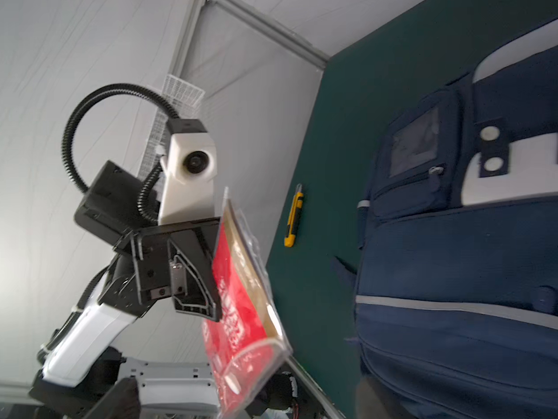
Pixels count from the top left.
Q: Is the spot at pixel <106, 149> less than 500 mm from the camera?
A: No.
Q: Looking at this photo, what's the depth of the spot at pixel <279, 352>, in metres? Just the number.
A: 0.142
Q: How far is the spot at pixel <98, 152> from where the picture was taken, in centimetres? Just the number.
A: 67.7
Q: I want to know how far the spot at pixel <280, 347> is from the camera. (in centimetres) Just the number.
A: 14.0
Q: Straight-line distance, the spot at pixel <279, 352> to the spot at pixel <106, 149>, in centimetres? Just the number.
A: 71.2
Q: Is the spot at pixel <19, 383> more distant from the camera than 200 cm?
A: No.
